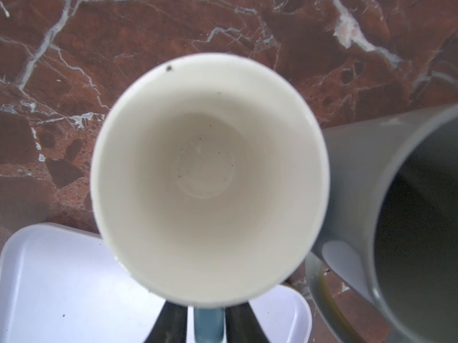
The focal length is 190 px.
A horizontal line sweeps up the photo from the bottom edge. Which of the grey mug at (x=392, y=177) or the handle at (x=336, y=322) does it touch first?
the handle
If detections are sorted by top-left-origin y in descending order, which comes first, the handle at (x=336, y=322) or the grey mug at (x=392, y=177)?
the handle
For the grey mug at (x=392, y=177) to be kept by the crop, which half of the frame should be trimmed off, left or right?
left
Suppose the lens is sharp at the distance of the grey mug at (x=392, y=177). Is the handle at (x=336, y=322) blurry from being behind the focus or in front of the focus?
behind the focus
